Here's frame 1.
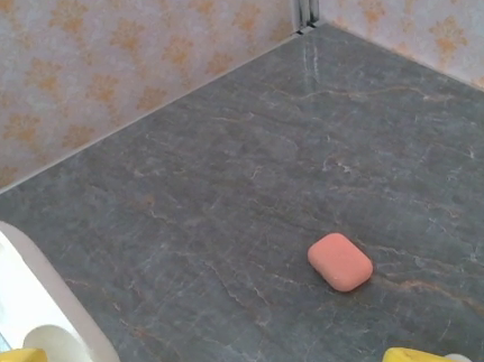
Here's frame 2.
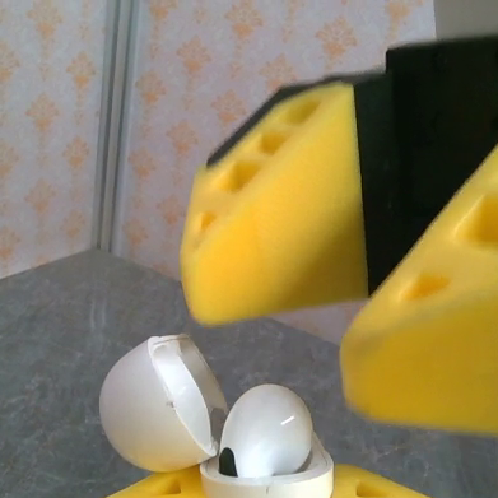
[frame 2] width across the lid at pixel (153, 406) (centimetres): 2.0
